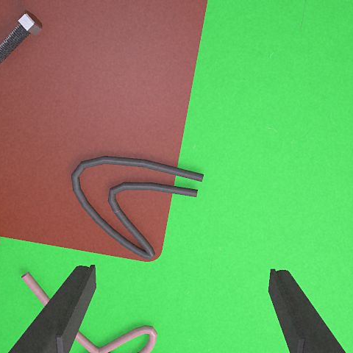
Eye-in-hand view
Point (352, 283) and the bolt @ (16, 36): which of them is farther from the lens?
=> Looks like point (352, 283).
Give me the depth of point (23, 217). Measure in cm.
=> Roughly 28.4 cm.
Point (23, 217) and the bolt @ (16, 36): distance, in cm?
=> The distance is about 12.8 cm.
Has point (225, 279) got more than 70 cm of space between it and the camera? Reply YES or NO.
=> NO
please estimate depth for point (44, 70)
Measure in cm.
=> Looks like 24.8 cm.
